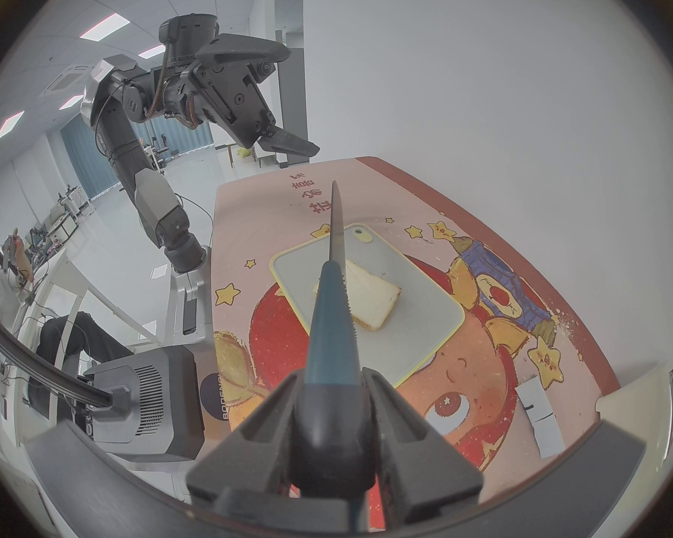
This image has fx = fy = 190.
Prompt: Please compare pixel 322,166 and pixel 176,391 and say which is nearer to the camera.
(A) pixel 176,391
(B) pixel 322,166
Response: A

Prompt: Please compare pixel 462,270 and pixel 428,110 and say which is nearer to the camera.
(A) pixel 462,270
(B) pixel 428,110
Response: A

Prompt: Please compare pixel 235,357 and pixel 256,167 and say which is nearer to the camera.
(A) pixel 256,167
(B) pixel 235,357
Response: B

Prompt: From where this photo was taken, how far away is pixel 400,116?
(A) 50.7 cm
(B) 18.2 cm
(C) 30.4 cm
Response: A

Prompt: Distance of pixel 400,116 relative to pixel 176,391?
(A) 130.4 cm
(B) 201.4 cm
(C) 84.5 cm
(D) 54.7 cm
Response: C

